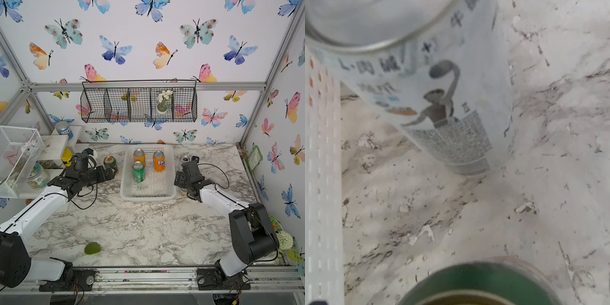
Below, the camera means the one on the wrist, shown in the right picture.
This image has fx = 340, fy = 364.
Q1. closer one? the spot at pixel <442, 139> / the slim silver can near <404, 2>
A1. The slim silver can near <404, 2>.

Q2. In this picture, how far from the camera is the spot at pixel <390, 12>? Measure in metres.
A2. About 0.080 metres.

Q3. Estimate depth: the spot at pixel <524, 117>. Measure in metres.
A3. About 0.216 metres.

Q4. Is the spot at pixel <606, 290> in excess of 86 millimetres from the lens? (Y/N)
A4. Y.

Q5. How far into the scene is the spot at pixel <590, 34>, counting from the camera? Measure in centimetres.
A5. About 22.0 centimetres.

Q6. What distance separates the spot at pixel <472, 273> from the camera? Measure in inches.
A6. About 3.9 inches.

